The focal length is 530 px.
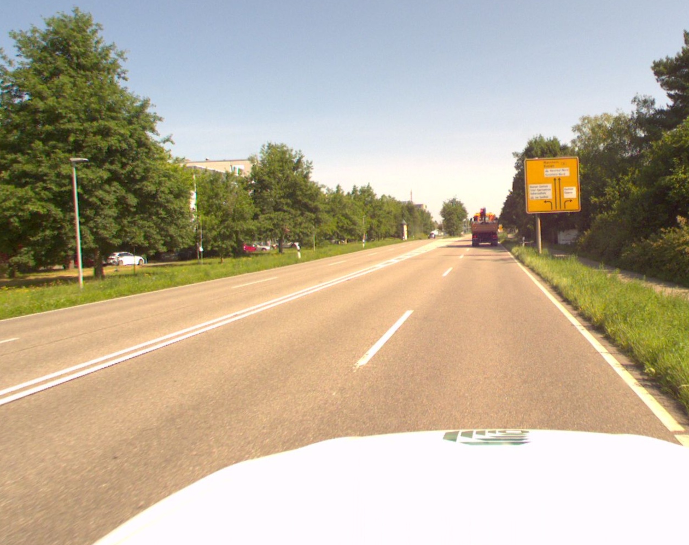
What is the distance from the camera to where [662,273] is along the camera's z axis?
14521 millimetres

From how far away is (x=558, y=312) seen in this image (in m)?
9.07

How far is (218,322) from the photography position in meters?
10.4

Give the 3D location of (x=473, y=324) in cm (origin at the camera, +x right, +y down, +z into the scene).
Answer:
(211, 83, 840)

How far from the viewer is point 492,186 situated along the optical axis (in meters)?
30.5

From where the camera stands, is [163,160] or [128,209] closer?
[163,160]

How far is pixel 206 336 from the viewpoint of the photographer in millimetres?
8888

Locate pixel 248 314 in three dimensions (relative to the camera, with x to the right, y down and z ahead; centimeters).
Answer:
(-165, 76, 1094)

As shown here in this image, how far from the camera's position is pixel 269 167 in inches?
2299

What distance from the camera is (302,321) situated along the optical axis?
9.70 meters

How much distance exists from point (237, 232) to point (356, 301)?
3615cm

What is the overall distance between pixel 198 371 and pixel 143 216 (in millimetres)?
26926

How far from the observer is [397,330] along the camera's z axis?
8158 mm

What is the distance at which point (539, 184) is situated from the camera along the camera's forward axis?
2950 cm

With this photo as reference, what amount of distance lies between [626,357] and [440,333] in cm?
282

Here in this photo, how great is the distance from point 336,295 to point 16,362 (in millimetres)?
6640

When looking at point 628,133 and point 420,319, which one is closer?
point 420,319

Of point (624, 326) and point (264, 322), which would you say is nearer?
point (624, 326)

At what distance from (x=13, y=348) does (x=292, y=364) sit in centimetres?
529

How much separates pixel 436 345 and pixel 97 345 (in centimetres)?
509

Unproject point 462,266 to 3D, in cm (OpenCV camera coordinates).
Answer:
(518, -24, 2238)

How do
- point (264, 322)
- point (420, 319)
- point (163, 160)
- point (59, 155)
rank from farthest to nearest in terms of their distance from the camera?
point (163, 160), point (59, 155), point (264, 322), point (420, 319)

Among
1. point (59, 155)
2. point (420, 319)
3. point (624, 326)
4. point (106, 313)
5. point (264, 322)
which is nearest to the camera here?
point (624, 326)
